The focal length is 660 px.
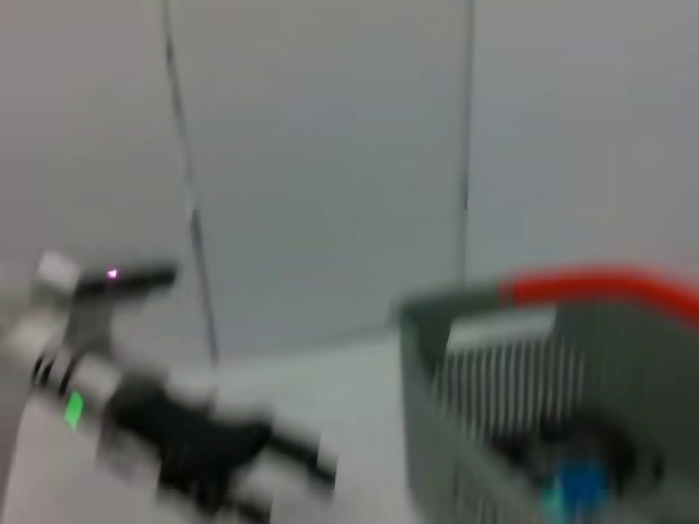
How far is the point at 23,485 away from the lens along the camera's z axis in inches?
24.04

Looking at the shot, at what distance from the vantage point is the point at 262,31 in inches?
29.92

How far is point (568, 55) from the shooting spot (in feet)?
2.244

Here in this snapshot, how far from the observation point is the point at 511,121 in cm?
78.5

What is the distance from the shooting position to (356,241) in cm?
89.3

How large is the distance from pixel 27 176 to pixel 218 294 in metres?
0.260

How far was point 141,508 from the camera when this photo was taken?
1.880 feet

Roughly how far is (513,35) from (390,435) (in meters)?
0.460

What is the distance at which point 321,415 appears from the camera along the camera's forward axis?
0.688 meters

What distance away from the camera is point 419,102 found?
0.847m

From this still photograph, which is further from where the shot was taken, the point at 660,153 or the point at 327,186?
the point at 327,186

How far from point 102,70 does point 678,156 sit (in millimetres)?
637

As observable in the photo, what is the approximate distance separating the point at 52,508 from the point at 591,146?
0.617 metres

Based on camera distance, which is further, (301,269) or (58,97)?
(301,269)

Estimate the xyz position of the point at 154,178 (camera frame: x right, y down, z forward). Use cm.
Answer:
(-23.7, -10.1, 78.3)

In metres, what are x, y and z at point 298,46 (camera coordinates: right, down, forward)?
(-0.067, -0.255, 0.778)

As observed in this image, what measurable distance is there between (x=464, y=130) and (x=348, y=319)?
11.62 inches

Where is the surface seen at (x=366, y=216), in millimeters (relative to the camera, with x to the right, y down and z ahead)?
(14, -63, 884)

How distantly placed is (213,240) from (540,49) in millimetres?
443

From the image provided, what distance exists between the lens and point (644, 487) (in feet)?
1.828

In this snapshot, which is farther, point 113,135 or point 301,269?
point 301,269
